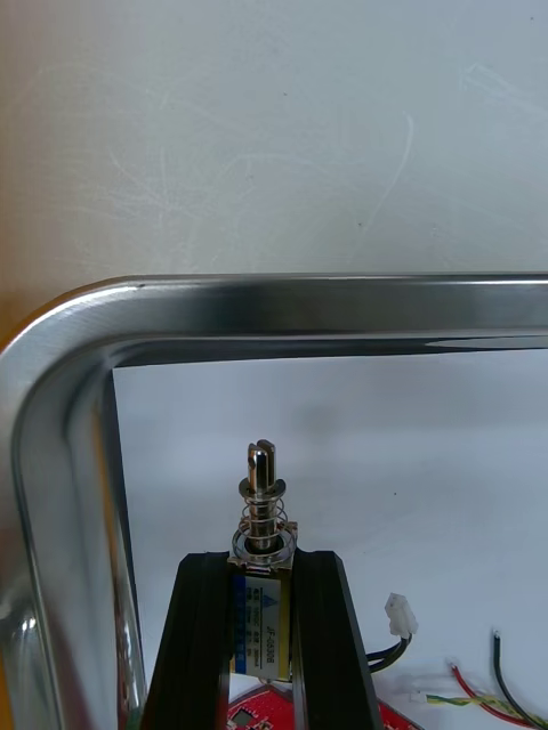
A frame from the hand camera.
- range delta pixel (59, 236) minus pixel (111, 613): -0.8 inches
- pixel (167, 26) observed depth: 4.0 inches
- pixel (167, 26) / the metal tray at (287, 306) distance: 2.8 inches
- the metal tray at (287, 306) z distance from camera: 3.6 inches
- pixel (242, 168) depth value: 4.4 inches
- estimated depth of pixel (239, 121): 4.3 inches
